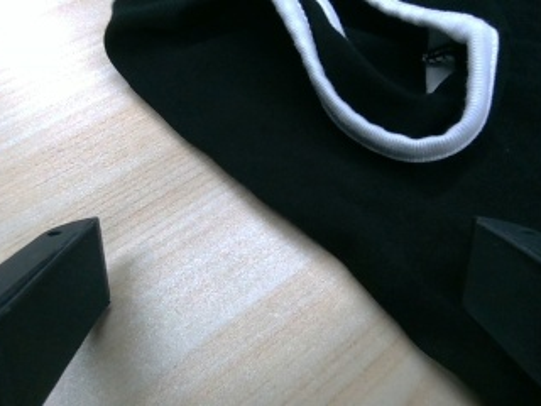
estimated depth of the spot at pixel 518,268 = 7 cm.
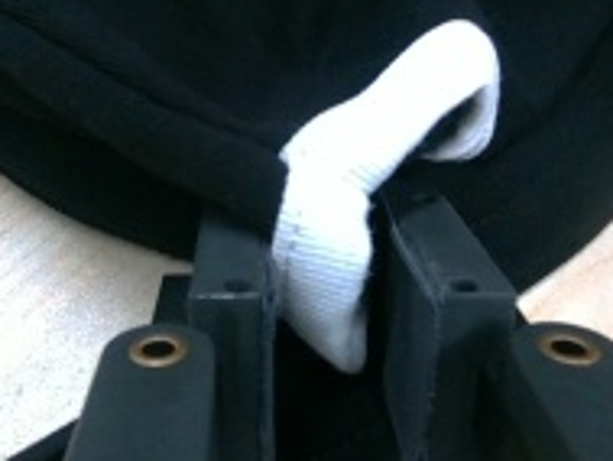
estimated depth of the spot at pixel 134,219 = 10 cm.
